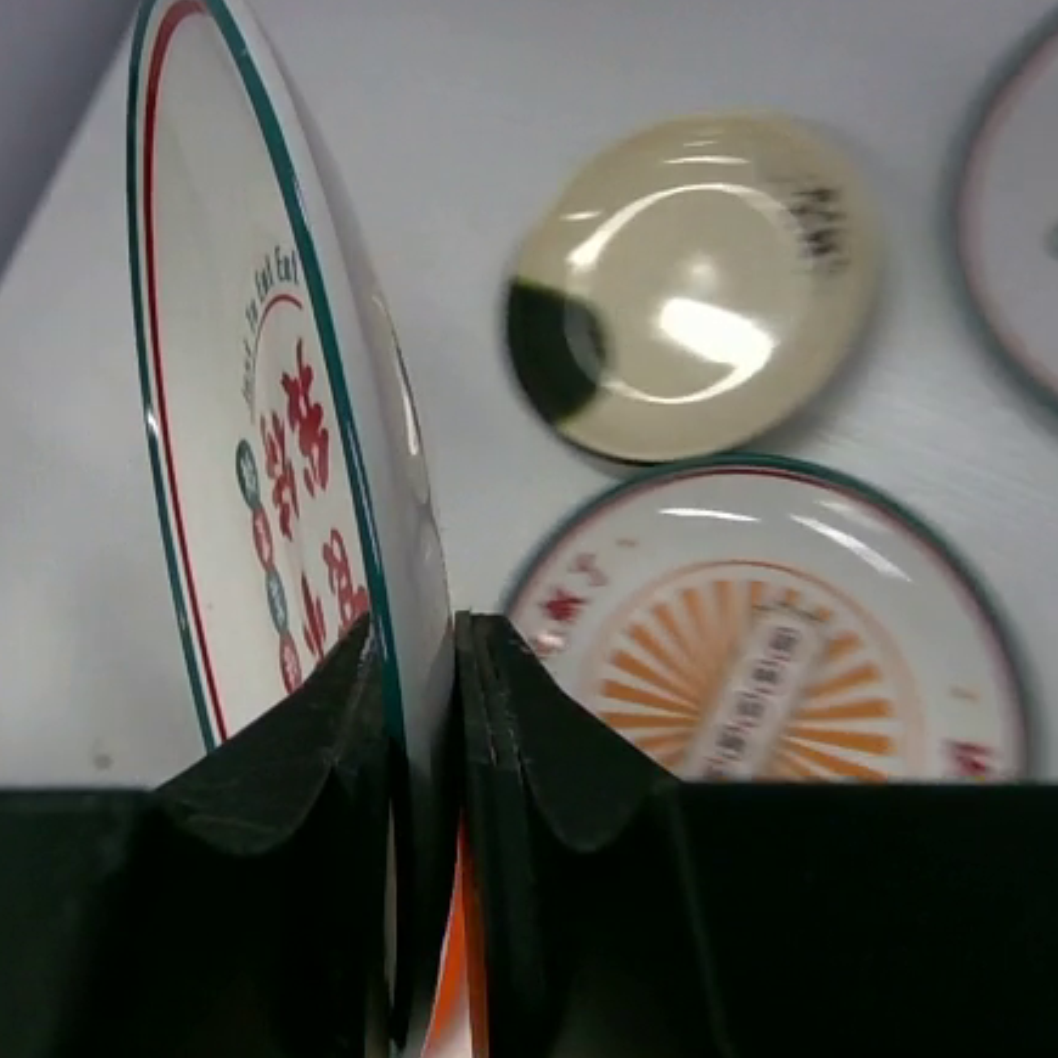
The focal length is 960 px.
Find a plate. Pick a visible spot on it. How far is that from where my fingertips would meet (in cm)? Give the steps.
Where the fingertips would meet: pixel (432, 633), depth: about 14.9 cm
Plate: pixel (696, 283), depth: about 40.2 cm
Forward = object depth - fingertip depth = 40.2 - 14.9 = 25.3 cm
Right of the fingertips: about 11.1 cm
Down from the fingertips: about -11.1 cm
Total distance = sqrt(forward^2 + right^2 + down^2) = sqrt(25.3^2 + 11.1^2 + (-11.1)^2) = 29.8 cm
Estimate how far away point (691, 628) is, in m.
0.379
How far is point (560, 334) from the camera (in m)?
0.422
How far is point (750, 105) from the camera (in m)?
0.414
